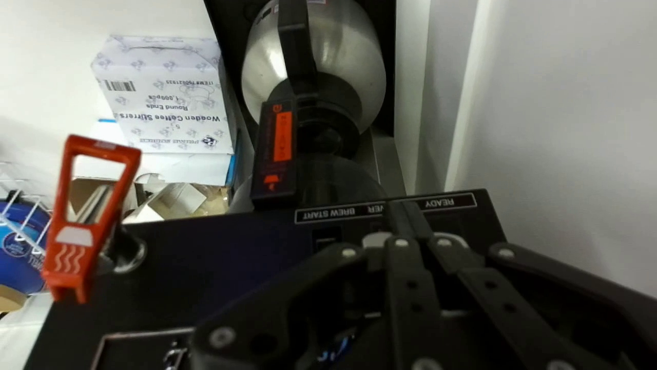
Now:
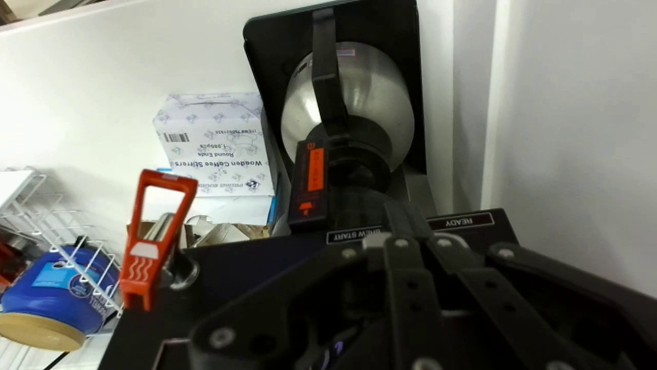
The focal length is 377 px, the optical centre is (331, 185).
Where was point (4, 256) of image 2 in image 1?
out of view
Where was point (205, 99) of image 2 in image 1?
[153, 43]
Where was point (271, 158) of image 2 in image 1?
[230, 113]
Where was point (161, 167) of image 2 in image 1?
[104, 117]
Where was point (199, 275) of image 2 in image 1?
[147, 257]
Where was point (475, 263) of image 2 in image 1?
on the gripper
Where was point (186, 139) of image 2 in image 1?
[131, 88]
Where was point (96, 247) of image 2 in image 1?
[33, 203]
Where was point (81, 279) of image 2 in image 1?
[16, 238]
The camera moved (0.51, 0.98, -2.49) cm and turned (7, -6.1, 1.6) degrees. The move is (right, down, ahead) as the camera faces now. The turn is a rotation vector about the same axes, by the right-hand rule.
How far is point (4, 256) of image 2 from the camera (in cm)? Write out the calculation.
Same point in image 1: out of view, so can't triangulate
Estimated depth ~ 72.4 cm
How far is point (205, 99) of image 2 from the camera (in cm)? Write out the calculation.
Same point in image 1: (153, 43)
Lens distortion: small
Corrected for the turn = (153, 43) rotated by (-7, 6.1, -1.6) degrees = (202, 102)
Disparity in x = 202 - 205 = -3 px, too small to triangulate
Estimated depth ~ 52.2 cm
